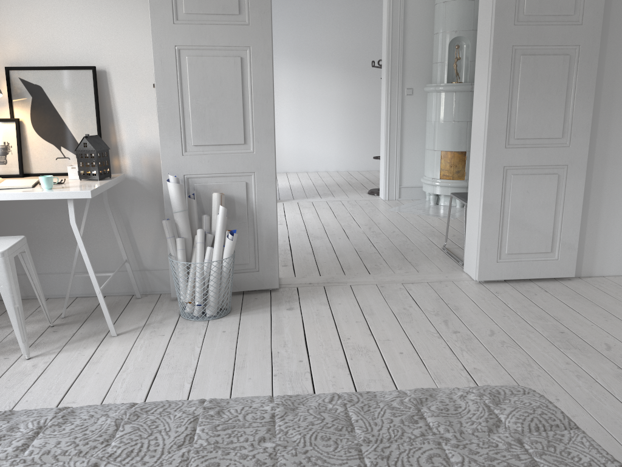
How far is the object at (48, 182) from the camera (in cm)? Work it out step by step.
Opposite edges: (39, 181), (58, 181)
True size ≈ 9.2 cm
Size in the image = 58 - 39 = 19 px
Focal length ≈ 540 px
Distance from the camera = focal length * true size / size in the image = 540 * 9.2 / 19 = 261.5 cm
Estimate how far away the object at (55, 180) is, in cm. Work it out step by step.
Opposite edges: (39, 179), (65, 181)
True size ≈ 13.4 cm
Size in the image = sqrt((65 - 39)^2 + (181 - 179)^2) = 26 px
Distance from the camera = focal length * true size / size in the image = 540 * 13.4 / 26 = 278.3 cm
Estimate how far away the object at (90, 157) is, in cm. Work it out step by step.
Opposite edges: (92, 135), (92, 180)
True size ≈ 24.8 cm
Size in the image = 180 - 135 = 45 px
Distance from the camera = focal length * true size / size in the image = 540 * 24.8 / 45 = 297.6 cm
